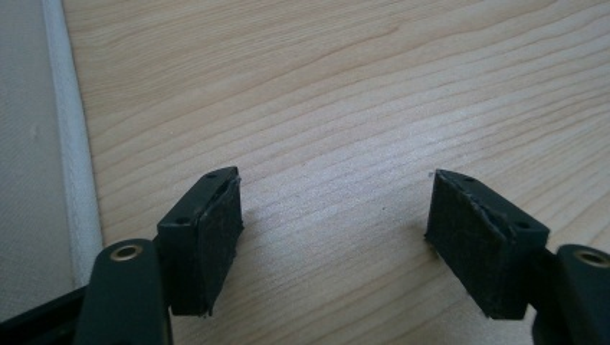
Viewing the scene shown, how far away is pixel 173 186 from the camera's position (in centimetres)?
15.0

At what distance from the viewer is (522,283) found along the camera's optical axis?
0.076 meters

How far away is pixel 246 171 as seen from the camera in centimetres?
16.2

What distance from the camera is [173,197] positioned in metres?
0.148

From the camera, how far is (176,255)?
70 millimetres

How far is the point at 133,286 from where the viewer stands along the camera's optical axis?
5.6 centimetres

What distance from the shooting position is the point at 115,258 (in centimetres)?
6.4

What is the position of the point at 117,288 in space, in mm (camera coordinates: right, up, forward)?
(-34, -21, 55)

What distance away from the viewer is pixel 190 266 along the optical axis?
0.234 ft

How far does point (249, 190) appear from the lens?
15.6cm
